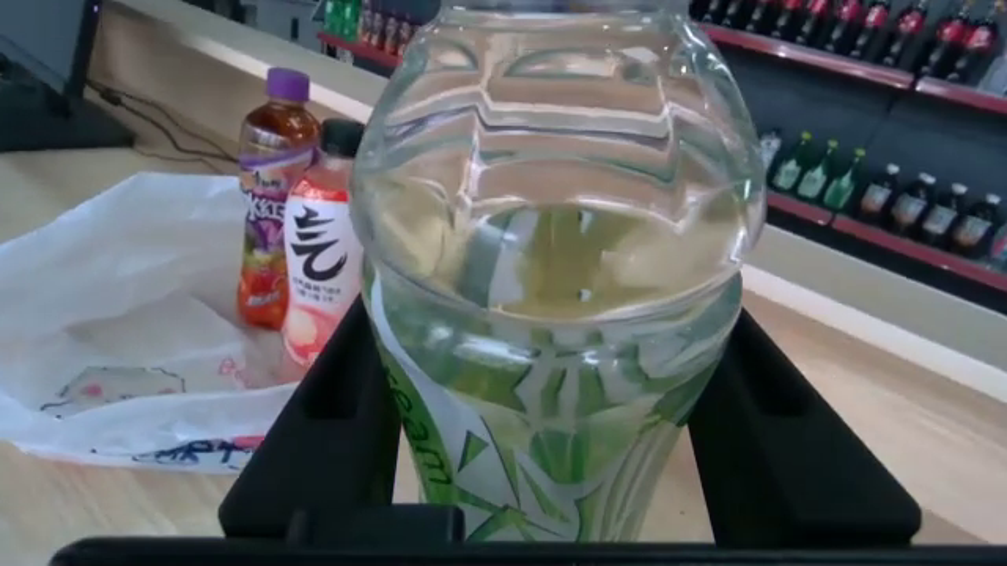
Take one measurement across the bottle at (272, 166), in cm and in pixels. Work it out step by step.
True size ≈ 21.6 cm
Endpoints: (244, 320), (291, 70)
Apparent size = √((291 − 244)² + (320 − 70)²) = 254 px
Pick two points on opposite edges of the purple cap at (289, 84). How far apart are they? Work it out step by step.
True size ≈ 3.1 cm
Endpoints: (266, 84), (309, 84)
Apparent size = 309 − 266 = 43 px
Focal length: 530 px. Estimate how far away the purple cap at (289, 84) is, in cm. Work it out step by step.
Distance from the camera = focal length × true size ÷ apparent size = 530 × 3.1 ÷ 43 = 38.2 cm
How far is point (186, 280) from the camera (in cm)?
46.9
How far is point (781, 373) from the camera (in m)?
0.088
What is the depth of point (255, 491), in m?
0.067
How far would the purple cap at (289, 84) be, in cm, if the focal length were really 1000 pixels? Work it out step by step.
Distance from the camera = focal length × true size ÷ apparent size = 1000 × 3.1 ÷ 43 = 72.1 cm
